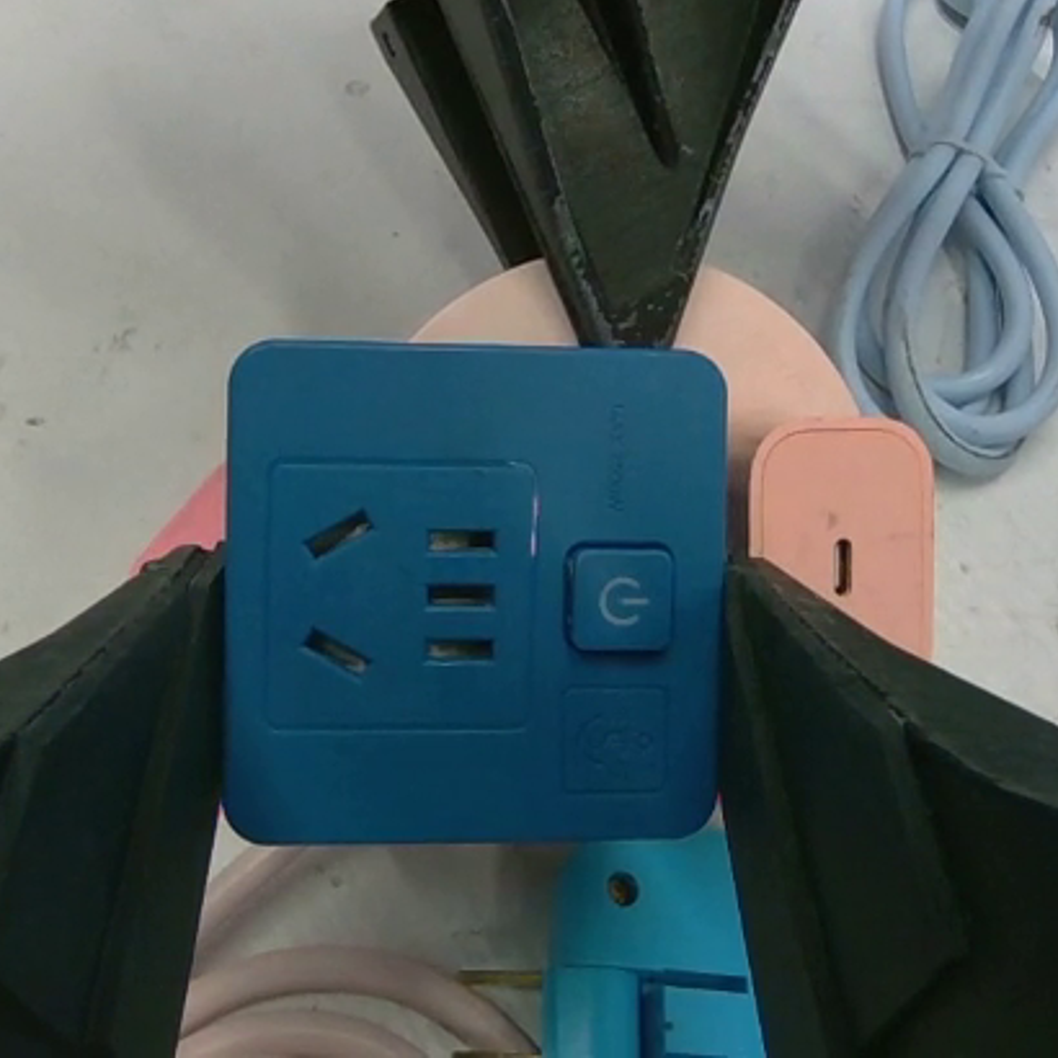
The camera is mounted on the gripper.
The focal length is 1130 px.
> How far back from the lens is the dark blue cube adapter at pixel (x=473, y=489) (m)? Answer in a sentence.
The camera sees the dark blue cube adapter at pixel (x=473, y=489) at a depth of 0.128 meters.
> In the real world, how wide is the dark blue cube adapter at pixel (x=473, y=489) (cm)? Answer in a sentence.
The breadth of the dark blue cube adapter at pixel (x=473, y=489) is about 5.7 centimeters.
